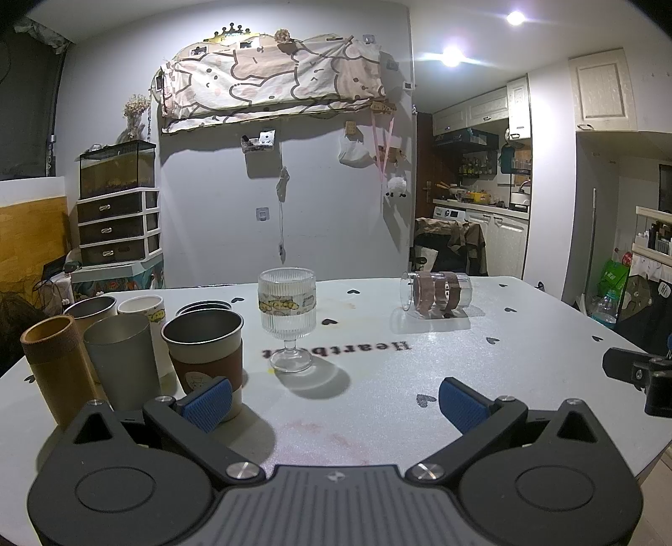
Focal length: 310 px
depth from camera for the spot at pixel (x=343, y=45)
It's about 102.7 cm away.
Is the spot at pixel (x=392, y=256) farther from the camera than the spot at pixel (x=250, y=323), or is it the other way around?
The spot at pixel (x=392, y=256).
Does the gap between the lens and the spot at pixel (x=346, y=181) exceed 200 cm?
no
